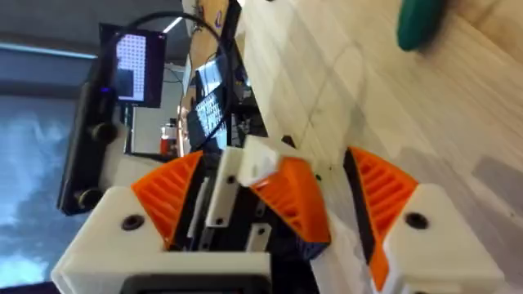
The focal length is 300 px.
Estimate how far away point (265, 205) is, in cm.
27.6
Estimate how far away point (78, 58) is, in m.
3.072
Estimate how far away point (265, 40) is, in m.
0.652
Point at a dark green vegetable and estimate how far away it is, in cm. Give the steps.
Pixel: (421, 20)
Opposite edges: (397, 25), (440, 25)
Span in the image = 440 − 397 = 43 px
Real span ≈ 4.0 cm
Depth = focal length × real span / span in the image = 300 × 4.0 / 43 = 27.9 cm
